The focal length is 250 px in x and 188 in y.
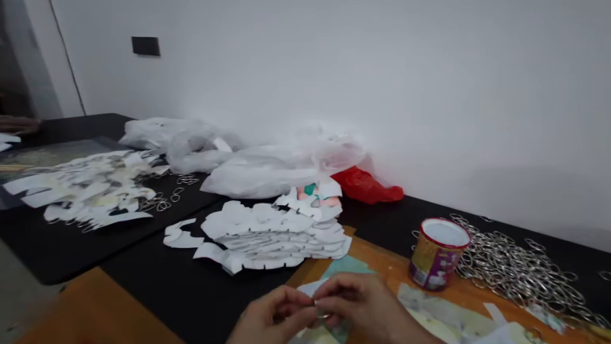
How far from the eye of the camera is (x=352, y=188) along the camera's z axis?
25.51 inches

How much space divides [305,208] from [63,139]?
178.9cm

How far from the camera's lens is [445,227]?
0.43 m

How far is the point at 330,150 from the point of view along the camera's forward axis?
2.074 feet

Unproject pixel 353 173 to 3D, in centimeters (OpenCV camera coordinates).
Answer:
(12.8, 0.3, 65.2)

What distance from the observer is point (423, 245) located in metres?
0.42

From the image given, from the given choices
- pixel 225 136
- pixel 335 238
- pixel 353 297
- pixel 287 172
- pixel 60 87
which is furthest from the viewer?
pixel 60 87

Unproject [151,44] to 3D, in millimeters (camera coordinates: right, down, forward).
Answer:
(-619, -672, 914)

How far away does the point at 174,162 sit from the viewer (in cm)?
80.2

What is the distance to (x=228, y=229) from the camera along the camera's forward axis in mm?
538

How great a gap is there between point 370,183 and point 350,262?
0.23 metres

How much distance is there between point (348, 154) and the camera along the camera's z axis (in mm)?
640

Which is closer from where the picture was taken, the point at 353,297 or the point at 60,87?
the point at 353,297

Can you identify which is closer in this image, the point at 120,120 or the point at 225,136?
the point at 225,136

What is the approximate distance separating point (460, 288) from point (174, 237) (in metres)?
0.52

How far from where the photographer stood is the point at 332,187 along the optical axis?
0.63m

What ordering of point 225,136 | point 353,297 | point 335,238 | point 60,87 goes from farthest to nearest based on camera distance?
point 60,87
point 225,136
point 335,238
point 353,297

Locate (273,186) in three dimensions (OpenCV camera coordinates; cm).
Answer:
(-7.4, 4.0, 63.4)

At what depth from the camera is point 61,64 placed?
1343 millimetres

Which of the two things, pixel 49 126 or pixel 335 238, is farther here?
pixel 49 126

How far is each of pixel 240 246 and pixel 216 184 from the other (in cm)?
21.9

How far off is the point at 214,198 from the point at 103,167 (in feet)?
0.98

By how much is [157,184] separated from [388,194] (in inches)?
24.21
